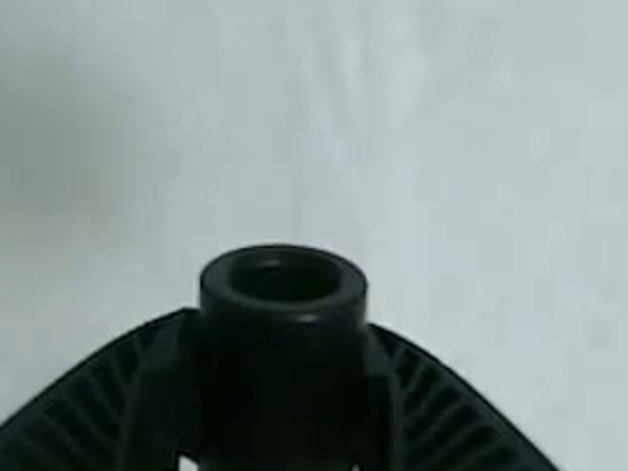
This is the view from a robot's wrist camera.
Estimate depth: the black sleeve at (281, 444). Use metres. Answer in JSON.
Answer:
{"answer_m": 0.128}
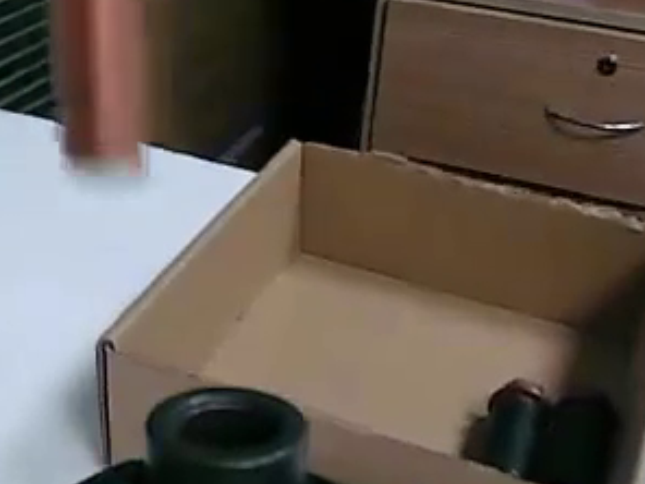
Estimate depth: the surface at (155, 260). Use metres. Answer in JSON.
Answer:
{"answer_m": 0.406}
